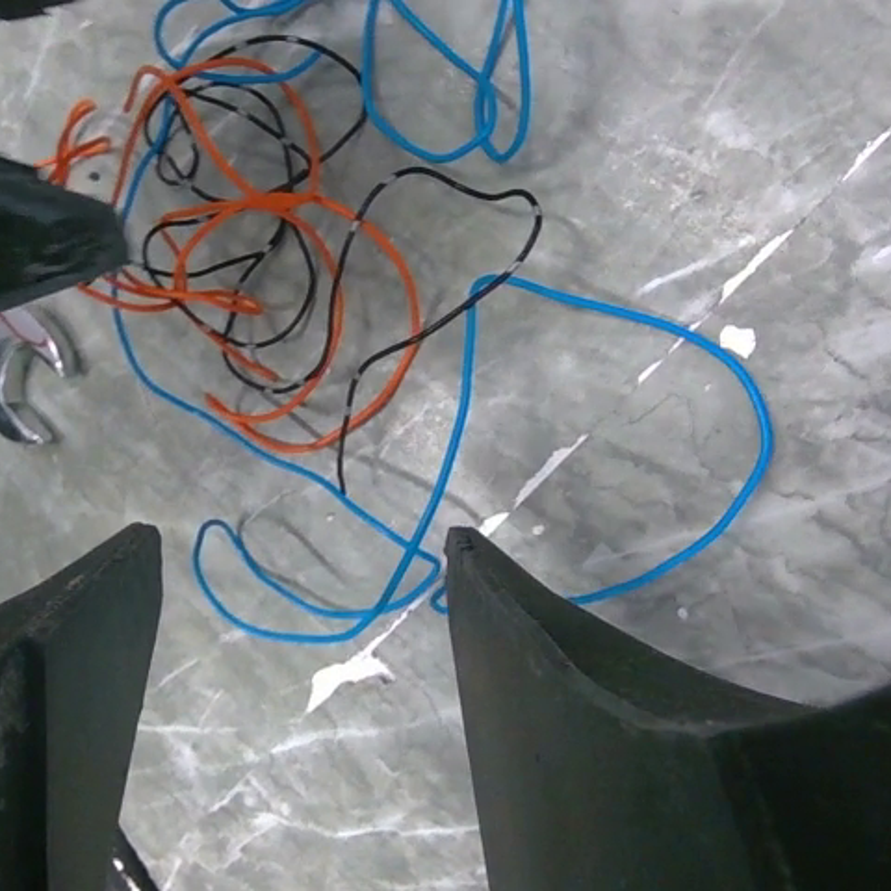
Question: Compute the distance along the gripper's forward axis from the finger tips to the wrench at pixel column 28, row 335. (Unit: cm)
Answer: I'd say 12.4 centimeters.

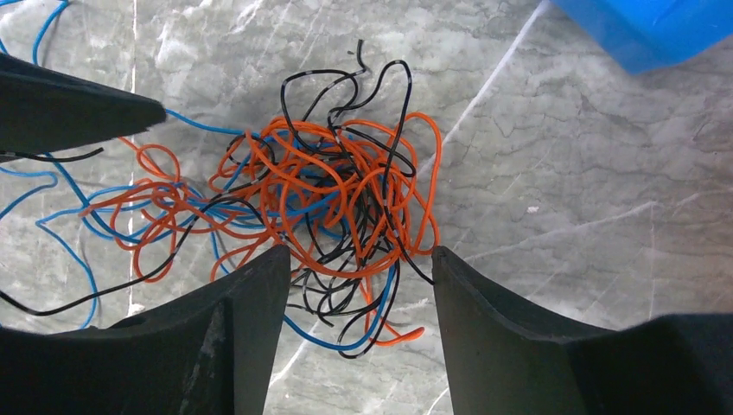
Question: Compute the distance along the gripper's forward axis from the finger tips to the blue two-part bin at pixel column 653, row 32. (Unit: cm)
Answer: I'd say 1.2 centimeters.

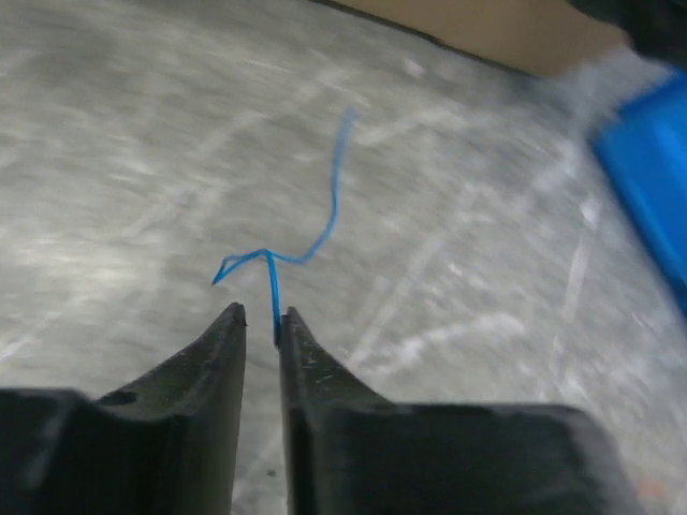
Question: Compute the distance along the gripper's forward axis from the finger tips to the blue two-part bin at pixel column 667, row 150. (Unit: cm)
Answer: I'd say 16.8 centimeters.

